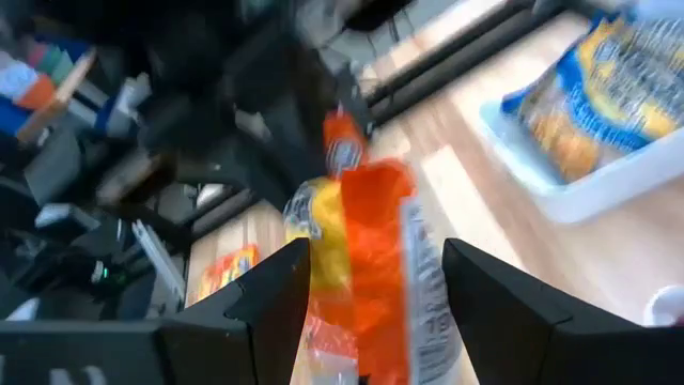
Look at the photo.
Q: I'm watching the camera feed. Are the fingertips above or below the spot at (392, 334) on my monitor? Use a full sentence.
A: The fingertips appear above the spot at (392, 334) in the frame.
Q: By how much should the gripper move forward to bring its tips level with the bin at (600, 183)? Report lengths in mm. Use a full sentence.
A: Projected onto the approach axis, the distance from the fingertips to the bin at (600, 183) comes to 164 millimeters.
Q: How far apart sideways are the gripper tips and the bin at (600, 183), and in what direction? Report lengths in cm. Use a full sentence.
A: The lateral move that lines the hand up with the bin at (600, 183) is 19.3 centimeters right.
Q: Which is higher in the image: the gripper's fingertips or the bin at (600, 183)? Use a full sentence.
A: The bin at (600, 183) is higher in the image.
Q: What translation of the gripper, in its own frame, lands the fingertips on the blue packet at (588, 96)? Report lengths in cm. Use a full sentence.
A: Using the gripper's own axes, the move from the fingertips to the blue packet at (588, 96) is 20.5 centimeters right, 3.0 centimeters up and 22.1 centimeters forward.
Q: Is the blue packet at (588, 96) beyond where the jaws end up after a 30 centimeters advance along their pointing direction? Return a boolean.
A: false
